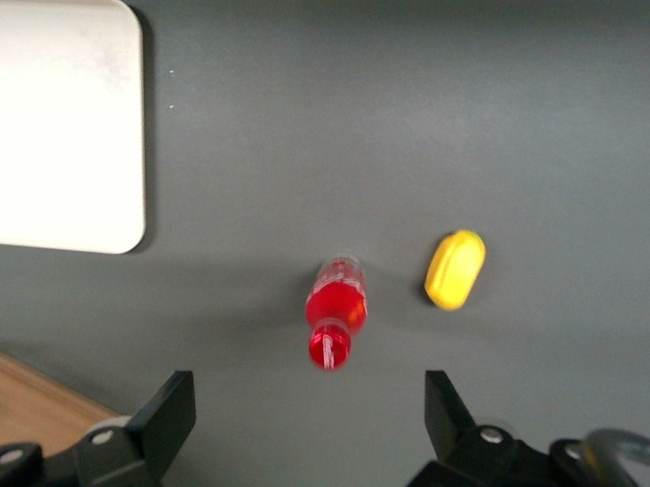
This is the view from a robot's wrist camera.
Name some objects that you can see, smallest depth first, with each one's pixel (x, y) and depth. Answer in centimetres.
- red bottle: [335, 304], 29.1 cm
- yellow plastic capsule: [456, 264], 37.6 cm
- white tray: [72, 165], 43.3 cm
- brown wooden board: [34, 408], 44.6 cm

